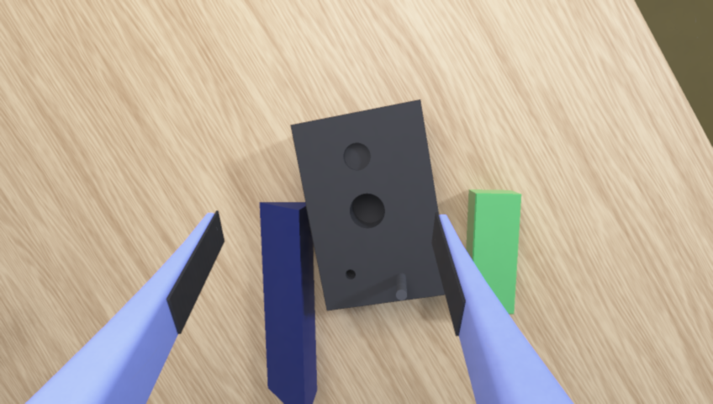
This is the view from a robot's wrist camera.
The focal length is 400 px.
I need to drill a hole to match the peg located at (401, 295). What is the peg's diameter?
~6 mm
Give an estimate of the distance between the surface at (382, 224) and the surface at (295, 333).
~97 mm
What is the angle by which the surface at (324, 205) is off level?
~0°
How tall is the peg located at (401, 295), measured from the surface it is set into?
~29 mm
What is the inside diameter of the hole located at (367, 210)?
~21 mm
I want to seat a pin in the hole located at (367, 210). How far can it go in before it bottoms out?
~19 mm
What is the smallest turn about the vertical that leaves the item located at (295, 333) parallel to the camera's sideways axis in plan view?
~89°
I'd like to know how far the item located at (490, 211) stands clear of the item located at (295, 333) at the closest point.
~106 mm
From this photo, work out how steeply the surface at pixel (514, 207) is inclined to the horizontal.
~1°
